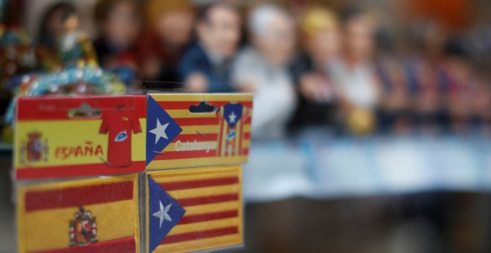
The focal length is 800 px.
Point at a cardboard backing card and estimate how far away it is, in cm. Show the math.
Position in the image: (79, 135)
Endpoints: (15, 141), (143, 131)
Apparent span = √((143 − 15)² + (141 − 131)²) = 128 px
True span ≈ 8.3 cm
Depth = focal length × true span / apparent span = 800 × 8.3 / 128 = 51.9 cm
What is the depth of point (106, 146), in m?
0.53
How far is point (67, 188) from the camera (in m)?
0.51
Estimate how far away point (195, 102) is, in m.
0.56
